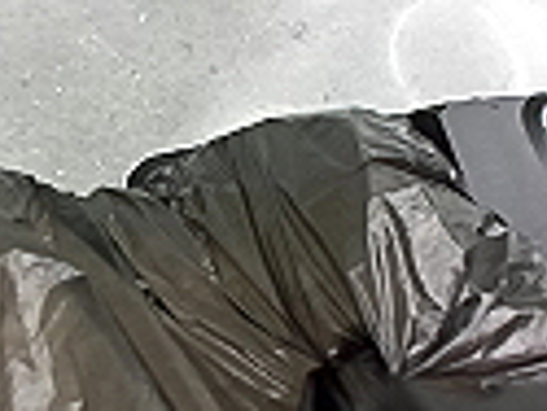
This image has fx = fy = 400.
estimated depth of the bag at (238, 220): 15.1 cm.
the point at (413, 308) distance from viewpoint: 11.7 cm.
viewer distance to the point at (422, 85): 94.6 cm.
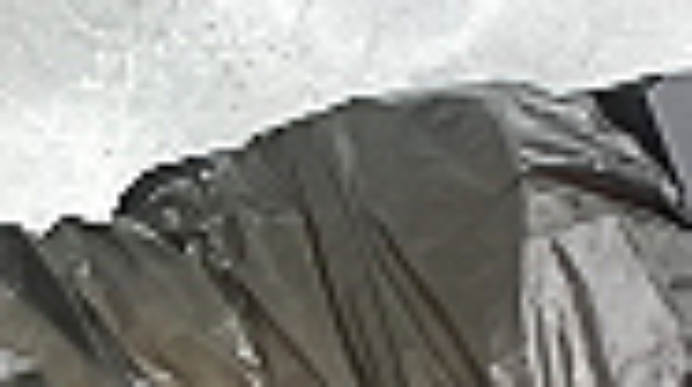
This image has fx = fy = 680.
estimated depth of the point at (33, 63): 74.7 cm.
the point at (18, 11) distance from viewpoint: 75.7 cm.
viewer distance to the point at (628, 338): 12.5 cm.
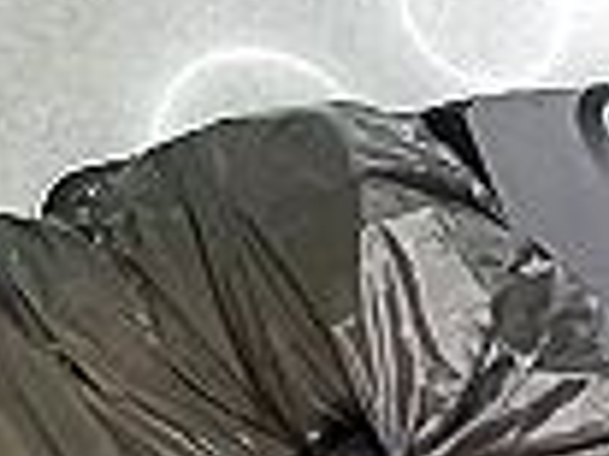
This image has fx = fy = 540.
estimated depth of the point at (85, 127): 72.8 cm.
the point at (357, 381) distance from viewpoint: 12.1 cm.
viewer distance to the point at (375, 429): 12.0 cm.
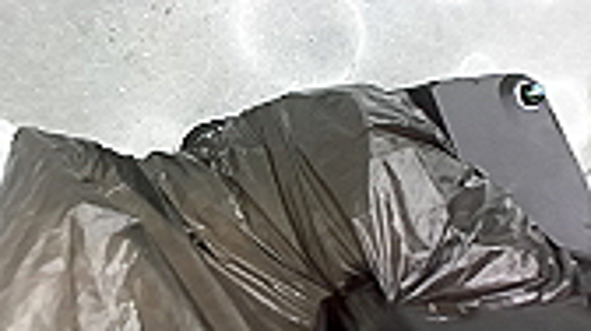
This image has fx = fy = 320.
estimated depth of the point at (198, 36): 77.6 cm.
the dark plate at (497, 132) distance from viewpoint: 55.1 cm.
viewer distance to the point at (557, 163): 55.5 cm.
